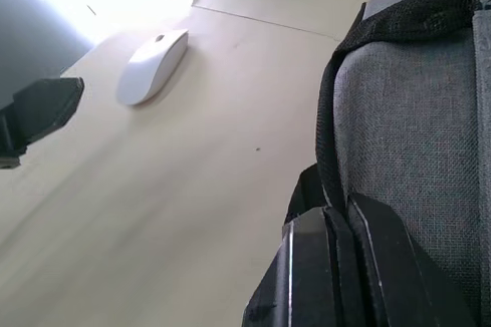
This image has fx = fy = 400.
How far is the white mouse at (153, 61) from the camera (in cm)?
44.5
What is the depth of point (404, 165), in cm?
10.8
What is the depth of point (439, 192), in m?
0.102
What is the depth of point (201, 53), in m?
0.421
